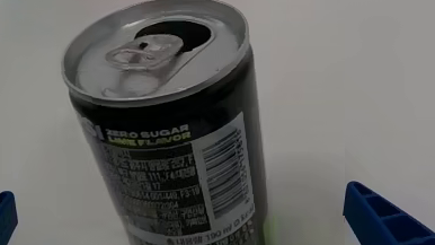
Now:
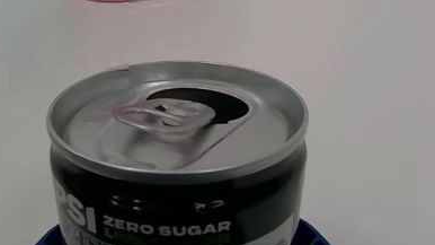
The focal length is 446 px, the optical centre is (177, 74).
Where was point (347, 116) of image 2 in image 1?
[317, 33]
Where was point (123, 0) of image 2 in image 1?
out of view
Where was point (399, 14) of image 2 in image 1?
out of view
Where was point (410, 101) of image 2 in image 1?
[373, 17]
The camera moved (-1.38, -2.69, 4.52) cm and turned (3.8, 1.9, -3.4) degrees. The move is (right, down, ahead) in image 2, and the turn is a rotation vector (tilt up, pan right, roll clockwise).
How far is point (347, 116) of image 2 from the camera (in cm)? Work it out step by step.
Same point in image 1: (317, 33)
Lens distortion: small
Without the rotation = (317, 33) rotated by (-3.8, -1.9, 3.4) degrees = (302, 71)
Disparity in x = 302 - 347 = -45 px
Pixels from centre = 302 - 177 = 125 px
Depth = (focal length * move right - pixels from centre * move ahead) / disparity = (446 * (-1.38) - 125 * 4.52) / (-45) = (-615.48 - 565) / (-45) = -1180.48 / (-45) = 26.2 cm
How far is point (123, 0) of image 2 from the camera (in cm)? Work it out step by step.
Same point in image 1: out of view, so can't triangulate
Depth ~ 46.3 cm
